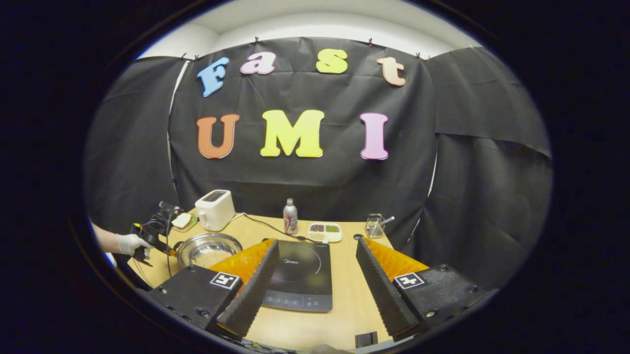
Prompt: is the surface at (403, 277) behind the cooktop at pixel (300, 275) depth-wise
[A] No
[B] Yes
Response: [A]

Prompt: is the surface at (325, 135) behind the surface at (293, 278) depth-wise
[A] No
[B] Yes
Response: [B]

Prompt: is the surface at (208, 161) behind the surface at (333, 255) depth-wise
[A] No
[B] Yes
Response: [B]

